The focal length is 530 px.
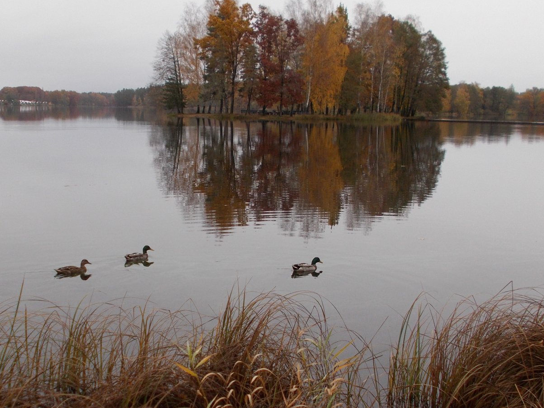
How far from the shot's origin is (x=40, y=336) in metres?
4.55

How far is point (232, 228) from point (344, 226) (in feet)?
8.52

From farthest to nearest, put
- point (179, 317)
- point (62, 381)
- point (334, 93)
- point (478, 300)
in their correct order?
point (334, 93) > point (478, 300) > point (179, 317) > point (62, 381)

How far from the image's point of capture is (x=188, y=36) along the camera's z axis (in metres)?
62.7

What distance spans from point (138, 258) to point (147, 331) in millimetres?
3906

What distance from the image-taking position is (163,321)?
620cm

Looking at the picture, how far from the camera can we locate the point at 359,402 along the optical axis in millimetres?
4843

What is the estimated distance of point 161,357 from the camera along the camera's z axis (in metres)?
4.37

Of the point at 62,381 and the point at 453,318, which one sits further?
the point at 453,318

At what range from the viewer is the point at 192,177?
63.3ft

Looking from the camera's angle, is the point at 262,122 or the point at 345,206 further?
the point at 262,122

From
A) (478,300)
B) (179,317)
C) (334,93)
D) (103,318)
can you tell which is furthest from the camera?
(334,93)

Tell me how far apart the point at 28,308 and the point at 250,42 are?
53245 millimetres

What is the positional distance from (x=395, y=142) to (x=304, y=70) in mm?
22894

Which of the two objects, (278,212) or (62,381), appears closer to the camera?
(62,381)

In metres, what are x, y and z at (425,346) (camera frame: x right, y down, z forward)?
(1.67, 1.57, 5.90)

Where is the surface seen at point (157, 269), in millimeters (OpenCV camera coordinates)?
(-1939, 1106, 8743)

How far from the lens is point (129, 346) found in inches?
213

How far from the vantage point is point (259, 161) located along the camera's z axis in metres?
23.8

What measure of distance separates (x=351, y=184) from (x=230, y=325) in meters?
13.5

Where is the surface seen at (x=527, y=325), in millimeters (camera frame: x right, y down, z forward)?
(2464, 1186, 5320)

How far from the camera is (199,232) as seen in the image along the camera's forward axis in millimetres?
11422

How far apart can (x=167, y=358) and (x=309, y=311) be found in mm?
2172
